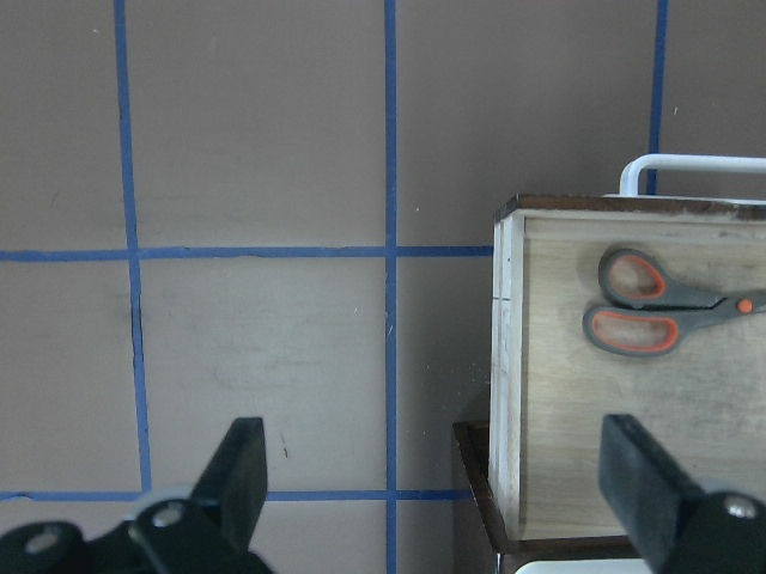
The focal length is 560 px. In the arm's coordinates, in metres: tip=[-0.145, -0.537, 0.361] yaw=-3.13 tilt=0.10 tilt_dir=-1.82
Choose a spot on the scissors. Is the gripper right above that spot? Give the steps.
Scissors: pixel (661, 310)
Spot straight below the gripper: (404, 284)
Gap right in the picture: about 0.187 m
Gap up in the picture: about -0.010 m
Picture right, in the arm's axes = (cos(yaw), sin(yaw)) = (cos(-3.13), sin(-3.13)) = (-1.000, -0.012)
Picture up, in the arm's axes = (-sin(yaw), cos(yaw)) = (0.012, -1.000)
Move = gap right * picture right + gap up * picture up = 0.187 * (-1.000, -0.012) + (-0.010) * (0.012, -1.000) = (-0.187, 0.008) m
Goal = tip + move = (-0.145, -0.537) + (-0.187, 0.008) = (-0.332, -0.529) m
Distance to move = sqrt((-0.187)^2 + 0.008^2) = 0.187 m
Lined up (within 0.02 m)? 0.187 >= 0.02, so no
